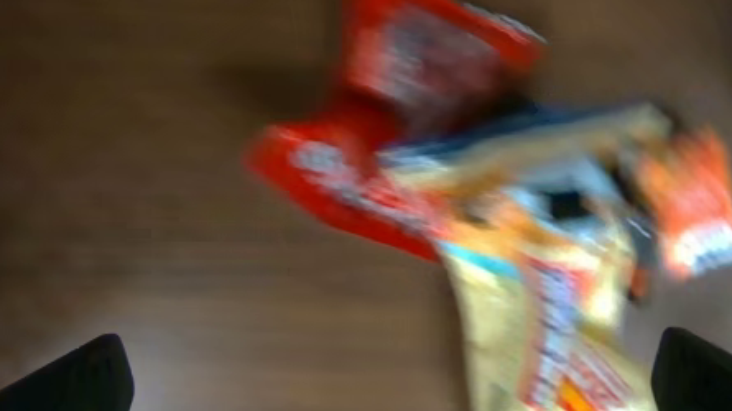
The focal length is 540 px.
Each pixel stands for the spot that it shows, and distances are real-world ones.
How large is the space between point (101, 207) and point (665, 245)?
35.1 centimetres

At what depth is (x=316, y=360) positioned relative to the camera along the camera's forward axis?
0.364 meters

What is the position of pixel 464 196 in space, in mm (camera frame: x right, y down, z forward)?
(51, -5, 270)

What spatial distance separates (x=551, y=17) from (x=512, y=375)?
8.34 inches

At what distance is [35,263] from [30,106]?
0.104 meters

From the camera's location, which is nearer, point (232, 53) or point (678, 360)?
point (678, 360)

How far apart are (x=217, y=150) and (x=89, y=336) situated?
0.156 metres

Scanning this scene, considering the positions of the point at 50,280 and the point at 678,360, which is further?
the point at 50,280

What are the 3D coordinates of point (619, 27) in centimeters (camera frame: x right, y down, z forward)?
(15.3, -10.8, 30.7)

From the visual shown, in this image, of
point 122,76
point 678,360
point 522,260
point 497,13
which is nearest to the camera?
point 678,360

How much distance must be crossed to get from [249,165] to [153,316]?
122 millimetres

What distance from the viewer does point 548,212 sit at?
25.6 centimetres

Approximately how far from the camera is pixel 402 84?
0.299 metres

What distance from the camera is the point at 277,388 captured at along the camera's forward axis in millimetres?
371

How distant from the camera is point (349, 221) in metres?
0.302

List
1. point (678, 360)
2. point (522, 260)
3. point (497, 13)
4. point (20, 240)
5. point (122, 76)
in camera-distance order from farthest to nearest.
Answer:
point (20, 240), point (122, 76), point (497, 13), point (522, 260), point (678, 360)

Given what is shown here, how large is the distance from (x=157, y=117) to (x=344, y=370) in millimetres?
205

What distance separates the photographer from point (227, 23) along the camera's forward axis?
1.075ft

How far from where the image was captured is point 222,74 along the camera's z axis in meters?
0.334

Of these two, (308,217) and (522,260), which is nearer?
(522,260)

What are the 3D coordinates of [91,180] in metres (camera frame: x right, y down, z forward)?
(-0.177, -0.017, 0.354)

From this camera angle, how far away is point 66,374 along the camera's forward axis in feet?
0.269

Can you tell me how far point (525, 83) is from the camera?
12.54 inches
